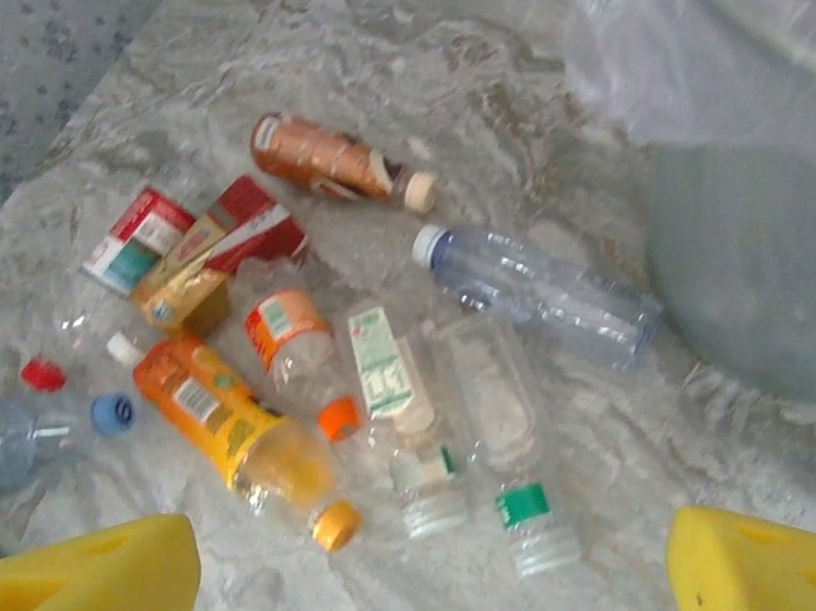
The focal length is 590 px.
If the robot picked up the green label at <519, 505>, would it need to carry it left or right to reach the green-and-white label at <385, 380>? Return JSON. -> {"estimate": "left"}
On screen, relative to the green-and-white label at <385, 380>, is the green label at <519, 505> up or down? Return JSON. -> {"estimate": "down"}
